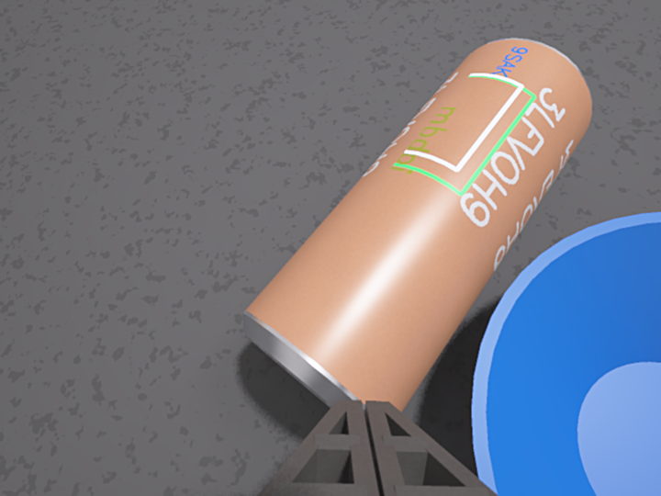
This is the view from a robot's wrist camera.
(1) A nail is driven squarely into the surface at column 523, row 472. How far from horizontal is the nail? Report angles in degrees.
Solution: ~46 degrees
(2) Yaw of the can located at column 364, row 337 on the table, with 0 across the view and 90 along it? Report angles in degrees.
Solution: ~52 degrees
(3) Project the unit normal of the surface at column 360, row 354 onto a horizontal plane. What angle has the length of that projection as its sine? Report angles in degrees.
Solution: ~26 degrees
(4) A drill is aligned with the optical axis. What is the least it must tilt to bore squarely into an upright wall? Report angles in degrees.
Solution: ~62 degrees
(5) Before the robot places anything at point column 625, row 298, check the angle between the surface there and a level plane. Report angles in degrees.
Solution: ~43 degrees
